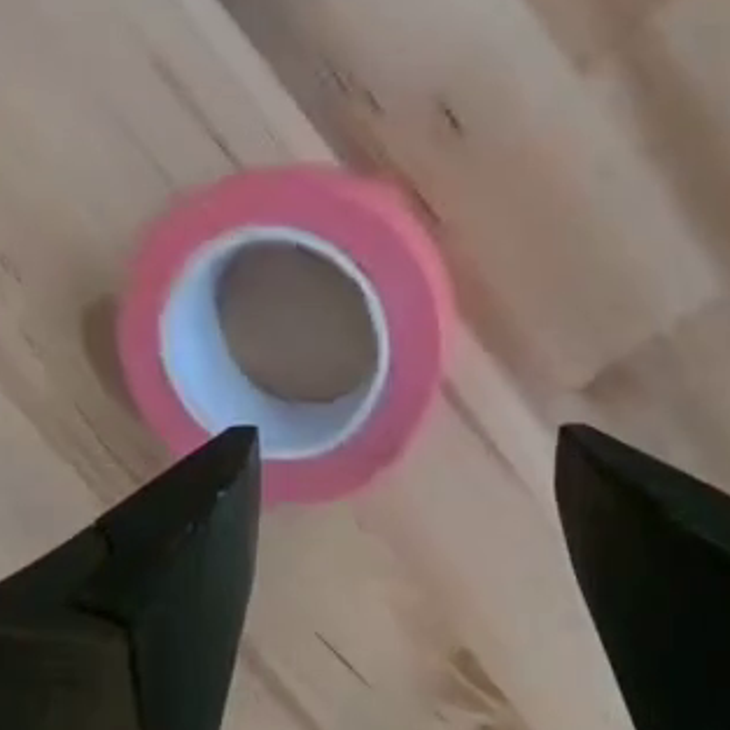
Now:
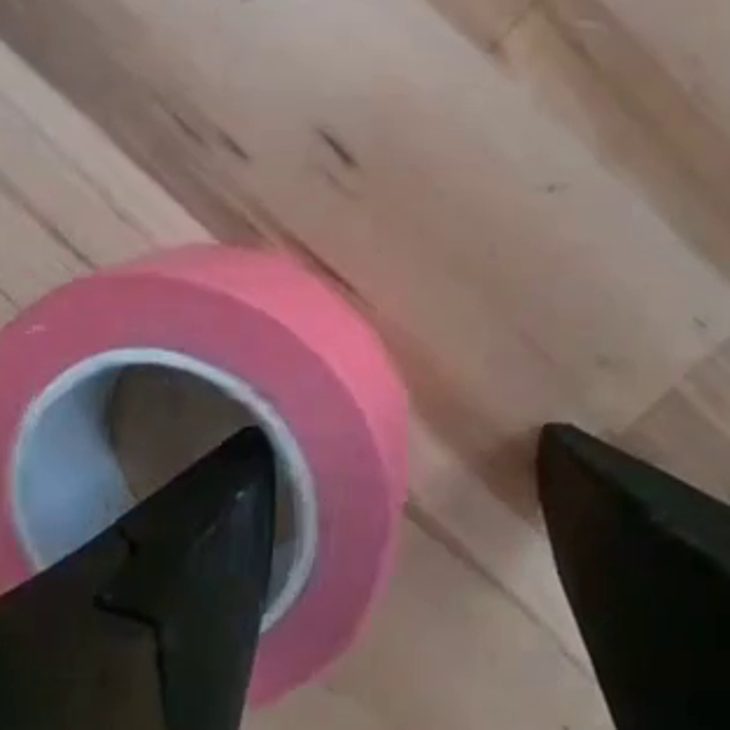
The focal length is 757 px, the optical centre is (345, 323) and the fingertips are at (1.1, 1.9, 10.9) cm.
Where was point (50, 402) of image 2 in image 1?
[201, 262]
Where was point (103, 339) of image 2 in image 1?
[250, 219]
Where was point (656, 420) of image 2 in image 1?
[644, 353]
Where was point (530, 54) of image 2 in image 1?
[608, 76]
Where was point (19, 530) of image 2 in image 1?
[164, 366]
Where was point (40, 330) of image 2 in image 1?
[200, 208]
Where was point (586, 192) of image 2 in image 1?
[627, 181]
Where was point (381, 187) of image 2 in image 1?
[478, 151]
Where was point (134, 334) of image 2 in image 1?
[276, 219]
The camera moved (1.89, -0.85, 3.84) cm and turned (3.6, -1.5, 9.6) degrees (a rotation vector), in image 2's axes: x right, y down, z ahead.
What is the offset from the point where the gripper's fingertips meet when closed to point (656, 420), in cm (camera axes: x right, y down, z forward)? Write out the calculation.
Match in image 1: (644, 353)
Lens distortion: small
With the camera's turn undone = (644, 353) rotated by (-3.6, 1.5, -9.6) degrees = (673, 348)
Disparity in y = 348 - 420 = -72 px
Pixels from centre = 348 - 323 = 25 px
Depth = (focal length * move down - pixels from centre * move ahead) / disparity = (757 * (-0.85) - 25 * 3.84) / (-72) = (-643.45 - 96) / (-72) = -739.45 / (-72) = 10.3 cm
Right of the camera = (x - centre x) * depth / focal length = (656 - 345) * 10.3 / 757 = 4.2 cm
Down from the camera = (y - centre y) * depth / focal length = (420 - 323) * 10.3 / 757 = 1.3 cm
Offset = (right, down, depth) - fingertips = (4.2, 1.3, 10.3) - (1.1, 1.9, 10.9) = (3.1, -0.6, -0.6) cm
Between the fingers? maybe
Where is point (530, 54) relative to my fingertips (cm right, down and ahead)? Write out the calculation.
Match in image 1: (608, 76)
Lens distortion: small
With the camera's turn undone = (608, 76) rotated by (-3.6, 1.5, -9.6) degrees = (584, 84)
Disparity in x = 584 - 530 = 54 px
Pixels from centre = 584 - 345 = 239 px
Depth = (focal length * move right - pixels from centre * move ahead) / disparity = (757 * 1.89 - 239 * 3.84) / 54 = (1430.73 - 917.76) / 54 = 512.97 / 54 = 9.5 cm
Right of the camera = (x - centre x) * depth / focal length = (530 - 345) * 9.5 / 757 = 2.3 cm
Down from the camera = (y - centre y) * depth / focal length = (54 - 323) * 9.5 / 757 = -3.4 cm
Offset = (right, down, depth) - fingertips = (2.3, -3.4, 9.5) - (1.1, 1.9, 10.9) = (1.2, -5.3, -1.4) cm
Between the fingers? no
